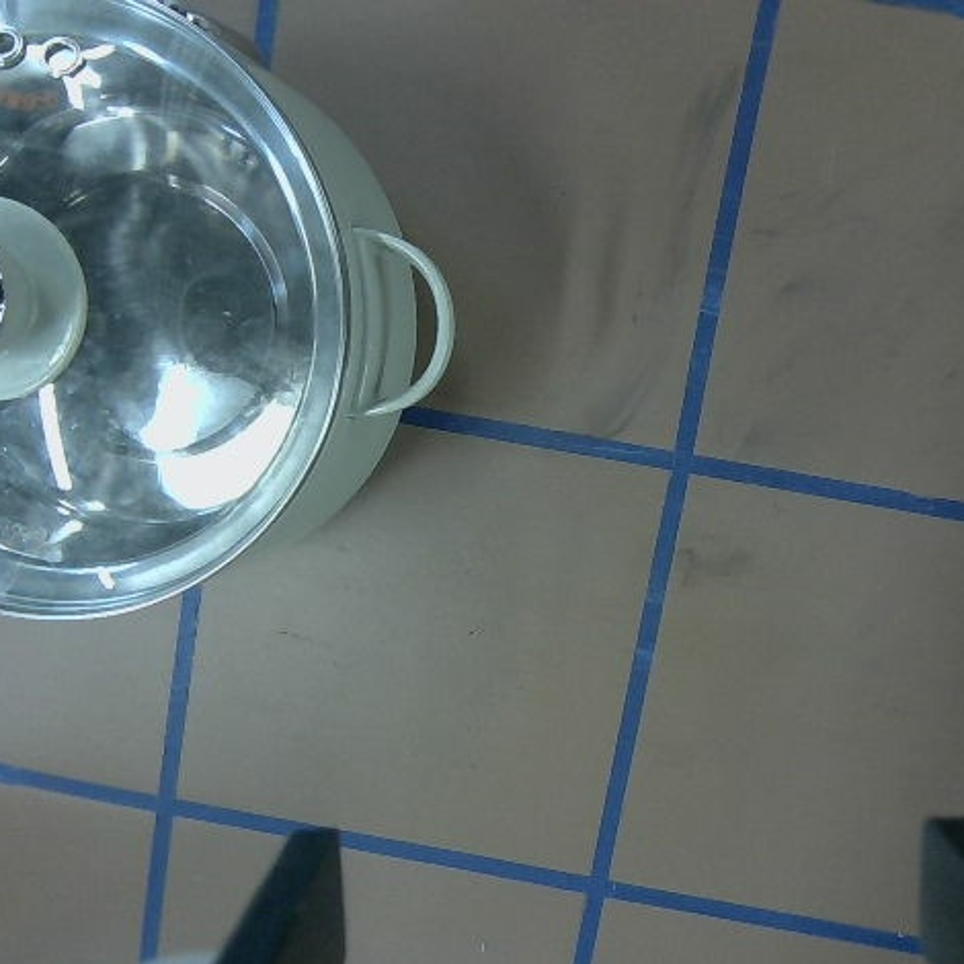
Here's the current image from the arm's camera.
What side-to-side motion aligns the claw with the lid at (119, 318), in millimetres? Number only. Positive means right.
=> -179
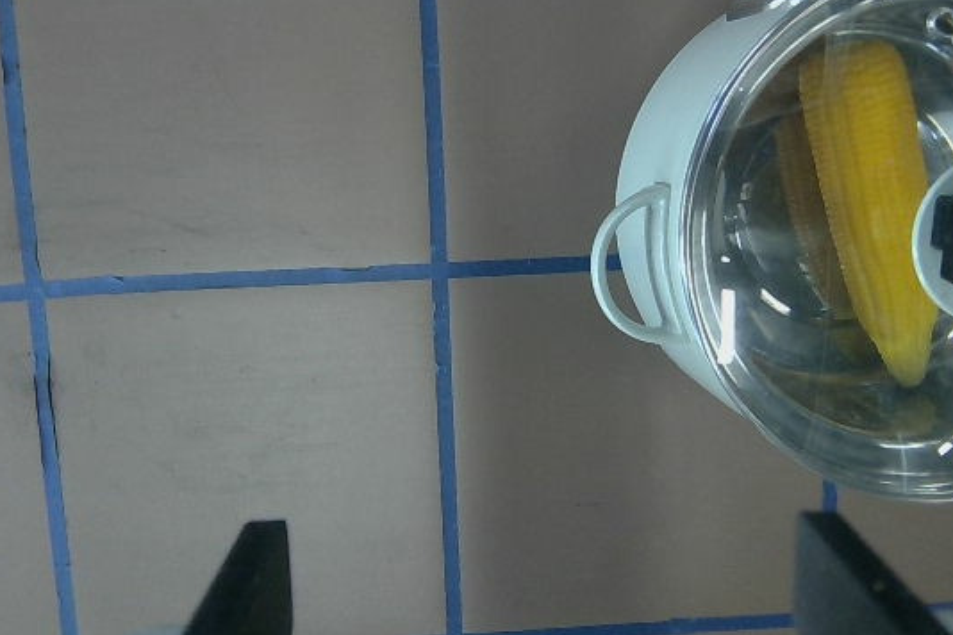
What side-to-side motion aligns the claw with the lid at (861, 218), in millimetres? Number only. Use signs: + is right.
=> +181
